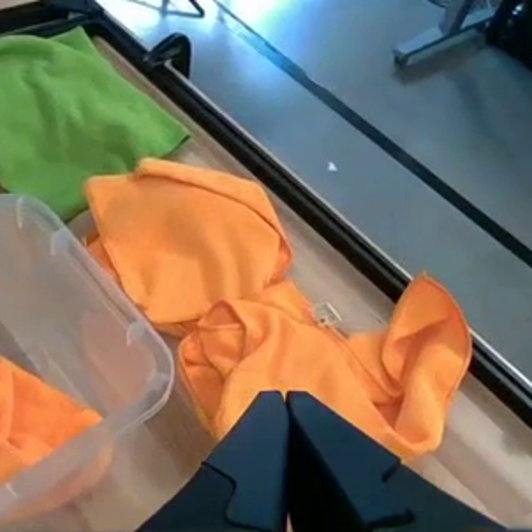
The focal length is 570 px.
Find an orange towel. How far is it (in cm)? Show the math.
Pixel: (192, 249)
Edges: (99, 236), (444, 423)
Size in pixels = sqrt((444 - 99)**2 + (423 - 236)**2) = 392 px
Actual size ~ 34.6 cm
Depth = focal length * actual size / size in pixels = 570 * 34.6 / 392 = 50.3 cm
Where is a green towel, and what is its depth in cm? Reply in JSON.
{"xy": [55, 122], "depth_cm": 59.1}
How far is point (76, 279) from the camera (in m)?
0.367
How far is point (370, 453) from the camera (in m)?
0.078
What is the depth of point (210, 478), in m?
0.070
